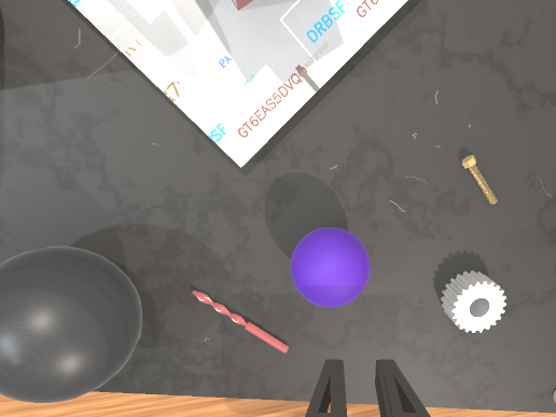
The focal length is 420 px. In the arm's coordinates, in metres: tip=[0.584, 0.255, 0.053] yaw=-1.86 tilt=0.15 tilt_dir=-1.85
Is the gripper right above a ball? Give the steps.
Ball: at (330, 267)
Where the gripper would land: (322, 274)
Gap right in the picture ≈ 0.004 m
Gap up in the picture ≈ 0.003 m
Picture right, in the arm's axes = (cos(yaw), sin(yaw)) = (cos(-1.86), sin(-1.86)) = (-0.285, -0.958)
Picture up, in the arm's axes = (-sin(yaw), cos(yaw)) = (0.958, -0.285)
Move = gap right × picture right + gap up × picture up = 0.004 × (-0.285, -0.958) + 0.003 × (0.958, -0.285) = (0.002, -0.005) m
New position = tip + move = (0.584, 0.255) + (0.002, -0.005) = (0.586, 0.250) m
Length of the move = √(0.002² + (-0.005)²) = 0.005 m
Lined up (within 0.02 m)? 0.005 < 0.02, so yes
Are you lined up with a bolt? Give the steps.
Bolt: at (478, 178)
Where the gripper would land: (322, 274)
Gap right in the picture ≈ 0.089 m
Gap up in the picture ≈ 0.035 m
Picture right, in the arm's axes = (cos(yaw), sin(yaw)) = (cos(-1.86), sin(-1.86)) = (-0.285, -0.958)
Picture up, in the arm's axes = (-sin(yaw), cos(yaw)) = (0.958, -0.285)
Move = gap right × picture right + gap up × picture up = 0.089 × (-0.285, -0.958) + 0.035 × (0.958, -0.285) = (0.008, -0.095) m
New position = tip + move = (0.584, 0.255) + (0.008, -0.095) = (0.592, 0.160) m
Length of the move = √(0.008² + (-0.095)²) = 0.095 m
Lined up (within 0.02 m)? 0.095 ≥ 0.02, so no
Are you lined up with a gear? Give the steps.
Gear: at (481, 308)
Where the gripper would land: (322, 274)
Gap right in the picture ≈ 0.097 m
Gap up in the picture ≈ -0.040 m
Picture right, in the arm's axes = (cos(yaw), sin(yaw)) = (cos(-1.86), sin(-1.86)) = (-0.285, -0.958)
Picture up, in the arm's axes = (-sin(yaw), cos(yaw)) = (0.958, -0.285)
Move = gap right × picture right + gap up × picture up = 0.097 × (-0.285, -0.958) + (-0.040) × (0.958, -0.285) = (-0.066, -0.082) m
New position = tip + move = (0.584, 0.255) + (-0.066, -0.082) = (0.518, 0.173) m
Length of the move = √((-0.066)² + (-0.082)²) = 0.105 m
Lined up (within 0.02 m)? 0.105 ≥ 0.02, so no
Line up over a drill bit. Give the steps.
Drill bit: at (241, 321)
Where the gripper would land: (322, 274)
Gap right in the picture ≈ -0.039 m
Gap up in the picture ≈ -0.041 m
Picture right, in the arm's axes = (cos(yaw), sin(yaw)) = (cos(-1.86), sin(-1.86)) = (-0.285, -0.958)
Picture up, in the arm's axes = (-sin(yaw), cos(yaw)) = (0.958, -0.285)
Move = gap right × picture right + gap up × picture up = -0.039 × (-0.285, -0.958) + (-0.041) × (0.958, -0.285) = (-0.028, 0.049) m
New position = tip + move = (0.584, 0.255) + (-0.028, 0.049) = (0.556, 0.304) m
Length of the move = √((-0.028)² + 0.049²) = 0.056 m
Lined up before the move (within 0.02 m)? 0.056 ≥ 0.02, so no
